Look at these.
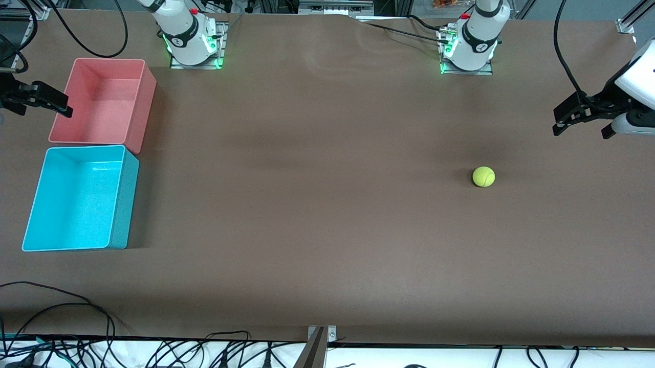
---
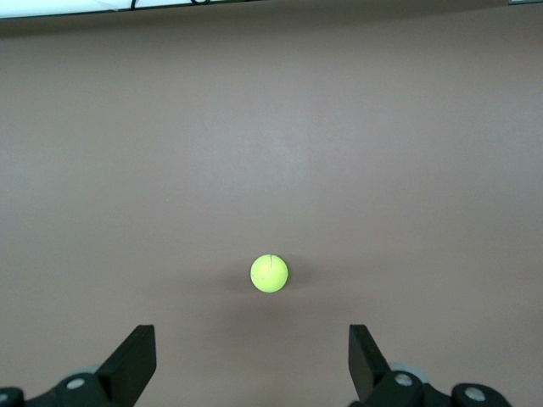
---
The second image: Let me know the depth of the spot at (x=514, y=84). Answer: 0.559 meters
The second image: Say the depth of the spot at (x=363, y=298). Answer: 0.576 meters
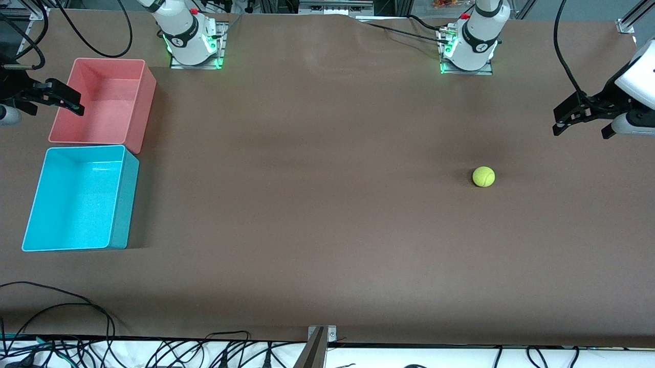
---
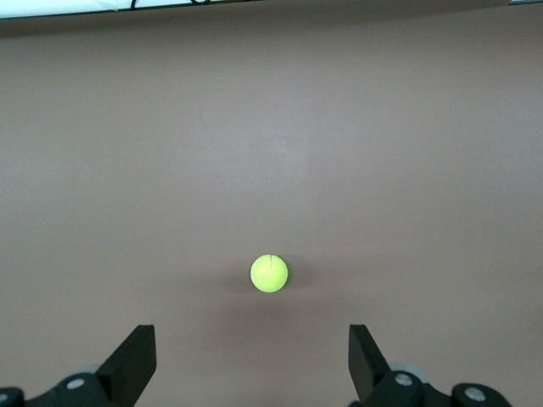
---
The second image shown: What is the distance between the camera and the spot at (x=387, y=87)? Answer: 0.568 meters
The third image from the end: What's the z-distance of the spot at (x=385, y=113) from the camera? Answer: 0.568 meters
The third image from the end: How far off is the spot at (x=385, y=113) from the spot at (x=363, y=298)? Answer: 0.326 meters
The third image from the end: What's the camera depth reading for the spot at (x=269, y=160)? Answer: 0.573 meters
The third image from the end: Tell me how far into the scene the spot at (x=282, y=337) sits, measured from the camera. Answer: 0.583 meters
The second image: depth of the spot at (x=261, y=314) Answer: 0.582 meters
